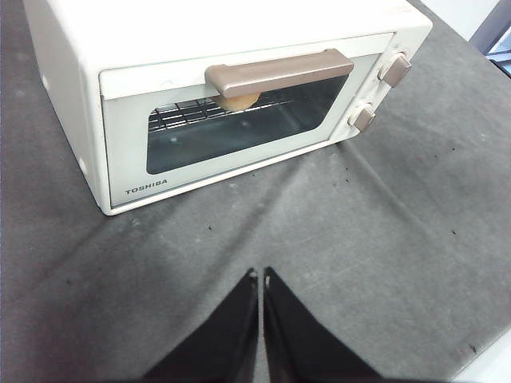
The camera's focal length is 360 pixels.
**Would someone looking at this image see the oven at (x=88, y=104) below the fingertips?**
No.

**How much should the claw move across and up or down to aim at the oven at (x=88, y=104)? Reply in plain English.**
11.5 centimeters to the left and 4.2 centimeters up to line up with the oven at (x=88, y=104).

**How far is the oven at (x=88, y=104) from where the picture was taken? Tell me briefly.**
Approximately 24.3 centimeters.

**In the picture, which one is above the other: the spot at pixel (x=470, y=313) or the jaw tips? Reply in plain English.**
The jaw tips appear above the spot at pixel (x=470, y=313) in the picture.

